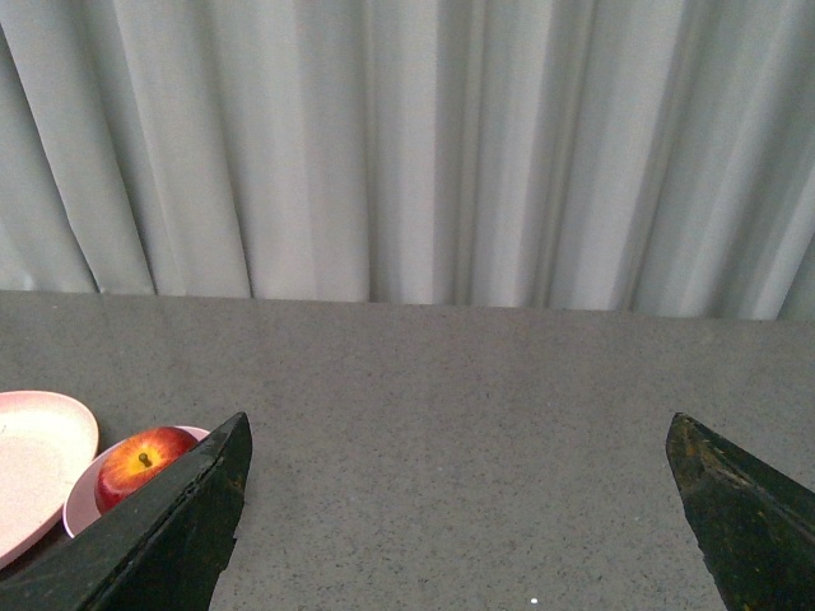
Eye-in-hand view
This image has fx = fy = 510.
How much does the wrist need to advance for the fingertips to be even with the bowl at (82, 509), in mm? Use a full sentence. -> The fingertips would draw even with the bowl at (82, 509) after a forward move of 184 millimeters.
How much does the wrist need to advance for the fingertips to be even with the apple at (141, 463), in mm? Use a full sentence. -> The fingertips would draw even with the apple at (141, 463) after a forward move of 190 millimeters.
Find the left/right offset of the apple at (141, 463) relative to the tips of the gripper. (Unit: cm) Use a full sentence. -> The lateral move that lines the hand up with the apple at (141, 463) is 20.6 centimeters left.
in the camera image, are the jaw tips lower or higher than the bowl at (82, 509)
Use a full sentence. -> The jaw tips are higher in the camera image.
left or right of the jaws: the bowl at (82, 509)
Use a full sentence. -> The bowl at (82, 509) lies to the gripper's left.
